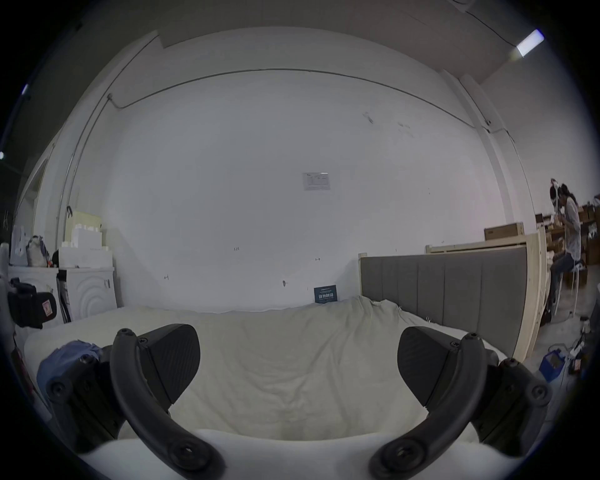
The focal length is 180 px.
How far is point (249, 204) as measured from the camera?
1.330 m

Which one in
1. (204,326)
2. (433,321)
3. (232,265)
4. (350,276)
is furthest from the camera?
(350,276)

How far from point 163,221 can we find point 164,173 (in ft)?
1.538

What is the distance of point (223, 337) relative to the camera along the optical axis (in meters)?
0.695

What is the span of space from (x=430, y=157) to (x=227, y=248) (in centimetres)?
252.1

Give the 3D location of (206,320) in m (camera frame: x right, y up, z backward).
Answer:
(-0.568, -0.488, -0.909)

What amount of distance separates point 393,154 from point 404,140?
0.366 meters

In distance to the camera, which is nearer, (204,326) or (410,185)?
(204,326)

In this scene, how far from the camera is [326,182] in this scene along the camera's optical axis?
4.734ft

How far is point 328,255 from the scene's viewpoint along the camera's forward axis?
1.374 meters

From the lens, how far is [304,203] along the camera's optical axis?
4.572 feet

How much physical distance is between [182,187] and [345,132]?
162.2 cm

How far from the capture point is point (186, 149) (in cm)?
129.6

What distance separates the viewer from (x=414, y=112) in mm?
1808

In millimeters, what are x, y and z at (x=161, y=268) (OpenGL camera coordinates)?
(-1152, -237, -1165)

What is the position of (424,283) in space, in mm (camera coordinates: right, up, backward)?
(518, -180, -607)

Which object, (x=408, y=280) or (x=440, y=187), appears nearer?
(x=408, y=280)

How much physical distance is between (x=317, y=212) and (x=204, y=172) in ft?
3.357

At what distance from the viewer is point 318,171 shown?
1445mm

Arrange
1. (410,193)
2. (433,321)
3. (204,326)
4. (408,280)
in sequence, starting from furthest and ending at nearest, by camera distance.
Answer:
(410,193) → (204,326) → (408,280) → (433,321)

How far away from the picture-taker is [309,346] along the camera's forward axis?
606mm

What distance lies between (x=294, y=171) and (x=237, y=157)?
50.9 centimetres
